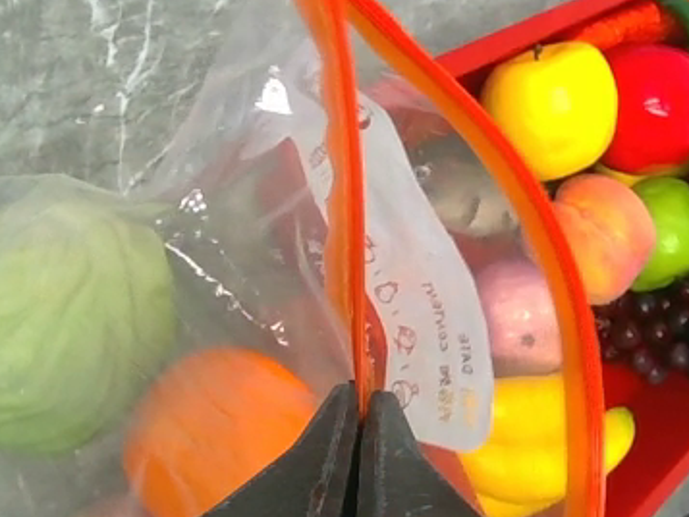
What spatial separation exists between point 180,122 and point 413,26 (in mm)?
173

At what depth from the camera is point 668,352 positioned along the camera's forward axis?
19.73 inches

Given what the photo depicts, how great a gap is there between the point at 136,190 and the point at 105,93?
0.048 m

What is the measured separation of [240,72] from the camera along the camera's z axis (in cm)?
40.8

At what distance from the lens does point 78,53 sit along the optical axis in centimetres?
37.3

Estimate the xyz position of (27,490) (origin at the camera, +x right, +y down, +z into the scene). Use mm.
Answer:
(-139, 102, 333)

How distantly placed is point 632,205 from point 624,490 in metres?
0.174

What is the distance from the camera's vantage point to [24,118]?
357mm

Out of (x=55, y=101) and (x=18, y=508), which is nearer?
(x=18, y=508)

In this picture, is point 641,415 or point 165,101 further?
point 641,415

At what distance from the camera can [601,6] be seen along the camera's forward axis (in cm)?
45.9

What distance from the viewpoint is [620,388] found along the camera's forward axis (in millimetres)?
515

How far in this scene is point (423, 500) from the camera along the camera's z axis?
87 mm

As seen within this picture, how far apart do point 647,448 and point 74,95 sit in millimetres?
393

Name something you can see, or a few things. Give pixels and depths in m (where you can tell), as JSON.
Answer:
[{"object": "green cabbage", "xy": [41, 323], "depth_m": 0.258}, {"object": "orange-red zipper", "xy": [348, 232]}]

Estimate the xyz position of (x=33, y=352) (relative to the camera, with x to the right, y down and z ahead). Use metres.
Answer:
(-0.103, 0.032, 0.257)

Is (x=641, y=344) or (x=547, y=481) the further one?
(x=641, y=344)

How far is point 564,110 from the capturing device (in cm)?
40.6
